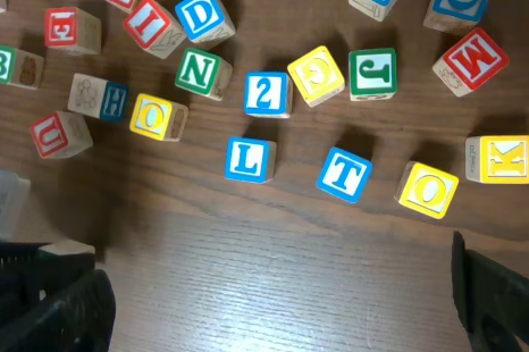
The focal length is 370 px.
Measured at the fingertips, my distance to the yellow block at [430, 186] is 7.0 inches.
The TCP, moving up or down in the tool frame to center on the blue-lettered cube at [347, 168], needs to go 1.5 inches down.
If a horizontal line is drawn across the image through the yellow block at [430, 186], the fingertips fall below it.
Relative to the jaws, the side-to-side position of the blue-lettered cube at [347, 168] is 2.0 inches to the right.
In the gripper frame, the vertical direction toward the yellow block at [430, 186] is down.
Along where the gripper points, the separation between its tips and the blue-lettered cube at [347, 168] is 6.0 inches.
